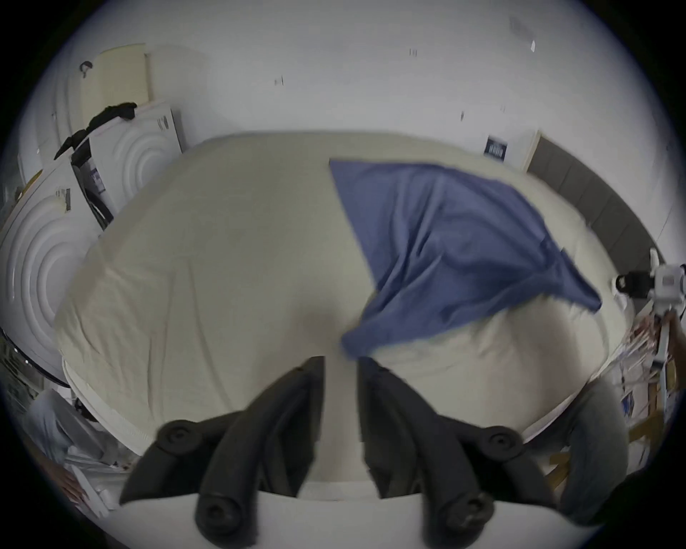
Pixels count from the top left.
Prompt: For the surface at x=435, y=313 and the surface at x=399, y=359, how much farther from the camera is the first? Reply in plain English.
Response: Relative to the camera, the surface at x=435, y=313 is deeper than the surface at x=399, y=359 by 34 millimetres.

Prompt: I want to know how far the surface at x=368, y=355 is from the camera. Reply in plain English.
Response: The surface at x=368, y=355 lies at roughly 202 millimetres from the camera.

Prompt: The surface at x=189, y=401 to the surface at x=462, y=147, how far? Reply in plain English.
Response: The 3D distance between the surface at x=189, y=401 and the surface at x=462, y=147 comes to 1461 millimetres.

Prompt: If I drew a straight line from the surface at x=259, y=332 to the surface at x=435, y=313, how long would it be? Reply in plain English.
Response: The actual distance between the surface at x=259, y=332 and the surface at x=435, y=313 is close to 211 millimetres.

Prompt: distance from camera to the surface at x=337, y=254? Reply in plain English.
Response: The estimated depth of the surface at x=337, y=254 from the camera is 285 millimetres.

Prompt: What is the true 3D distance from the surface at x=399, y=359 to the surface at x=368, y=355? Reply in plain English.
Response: The straight-line distance between the surface at x=399, y=359 and the surface at x=368, y=355 is 35 millimetres.

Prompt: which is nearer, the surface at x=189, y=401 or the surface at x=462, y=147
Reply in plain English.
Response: The surface at x=189, y=401 and the surface at x=462, y=147 differ in depth, and the closer of them is the surface at x=189, y=401.

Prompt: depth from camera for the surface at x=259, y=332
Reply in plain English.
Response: The camera is separated from the surface at x=259, y=332 by 208 millimetres.

